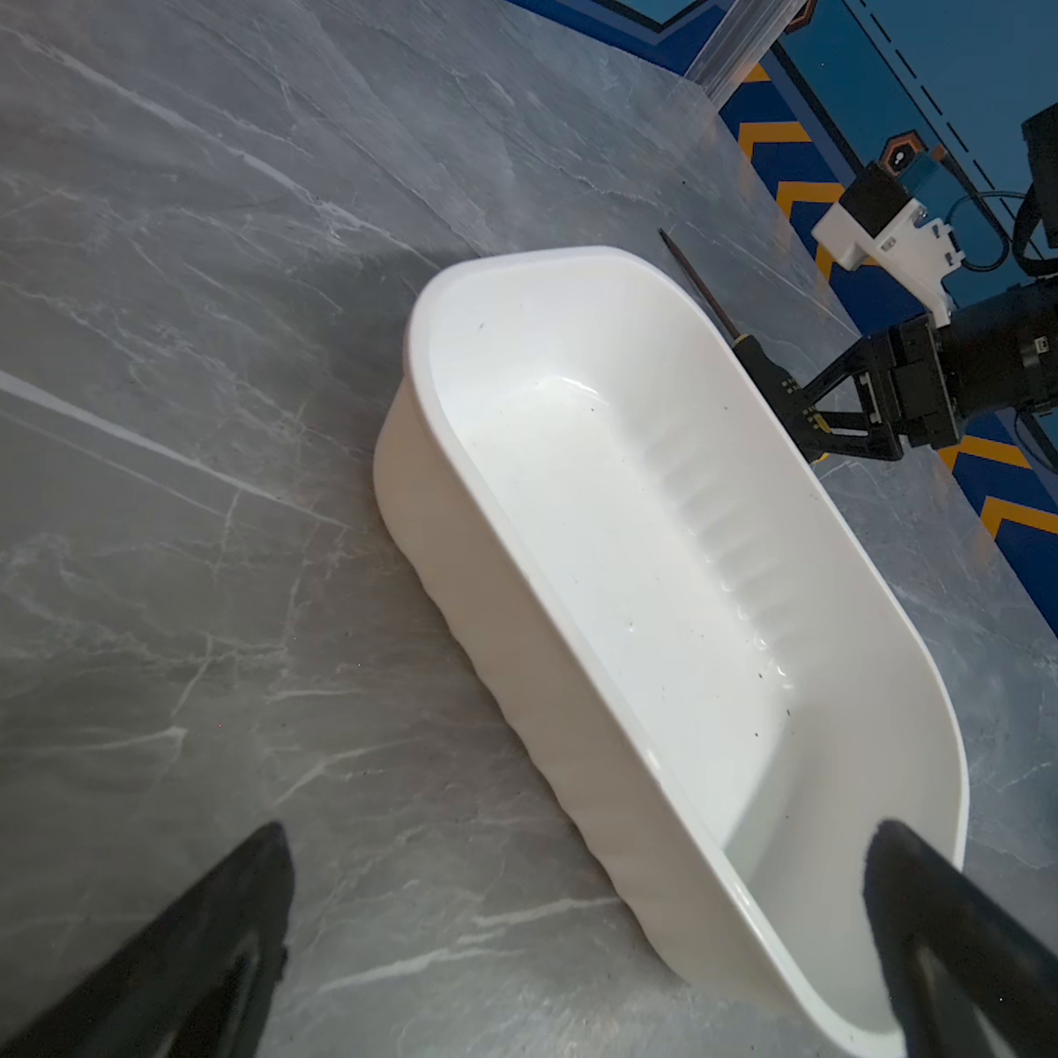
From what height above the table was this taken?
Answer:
179 millimeters
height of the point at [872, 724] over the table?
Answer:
33 millimeters
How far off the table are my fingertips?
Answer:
92 millimeters
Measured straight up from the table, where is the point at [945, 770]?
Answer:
58 millimeters
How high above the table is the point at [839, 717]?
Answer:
20 millimeters
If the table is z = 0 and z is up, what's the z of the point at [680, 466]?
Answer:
20 millimeters
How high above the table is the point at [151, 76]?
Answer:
0 millimeters
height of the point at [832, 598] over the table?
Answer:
43 millimeters
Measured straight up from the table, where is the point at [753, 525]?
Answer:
32 millimeters
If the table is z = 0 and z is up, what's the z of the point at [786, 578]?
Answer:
31 millimeters
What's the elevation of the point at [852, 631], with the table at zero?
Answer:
43 millimeters
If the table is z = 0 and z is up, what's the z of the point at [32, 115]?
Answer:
0 millimeters
